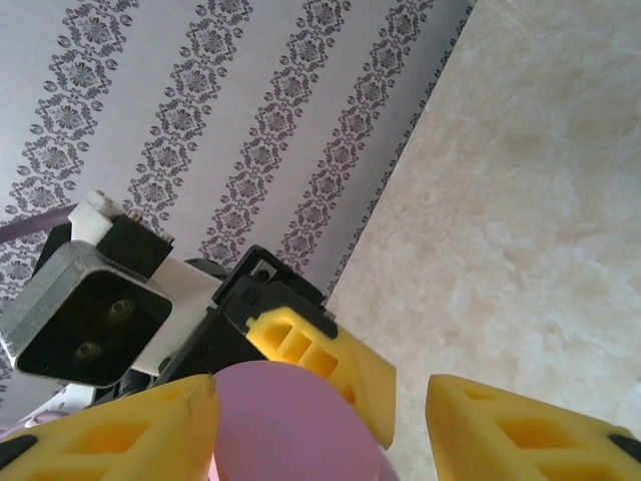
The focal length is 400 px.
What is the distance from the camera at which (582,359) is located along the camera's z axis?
0.352m

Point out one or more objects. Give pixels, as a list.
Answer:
- lid (291, 422)

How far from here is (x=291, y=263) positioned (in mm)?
755

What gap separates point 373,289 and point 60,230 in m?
0.482

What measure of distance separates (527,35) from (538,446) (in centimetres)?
59.5

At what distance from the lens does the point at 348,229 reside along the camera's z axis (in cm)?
77.5

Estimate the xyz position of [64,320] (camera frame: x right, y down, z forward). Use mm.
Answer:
(-83, 24, 126)

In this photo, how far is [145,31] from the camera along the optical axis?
535 mm

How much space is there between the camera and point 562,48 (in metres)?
0.466

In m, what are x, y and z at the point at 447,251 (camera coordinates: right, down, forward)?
(0.169, 0.008, 0.525)

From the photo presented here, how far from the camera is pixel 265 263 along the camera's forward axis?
0.186m

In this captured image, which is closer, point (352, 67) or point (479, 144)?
point (479, 144)

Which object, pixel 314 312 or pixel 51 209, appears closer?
pixel 314 312

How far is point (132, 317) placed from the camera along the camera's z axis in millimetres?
143

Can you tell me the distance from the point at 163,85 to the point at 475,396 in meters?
0.611

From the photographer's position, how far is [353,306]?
0.665 meters

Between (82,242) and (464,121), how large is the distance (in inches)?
21.69
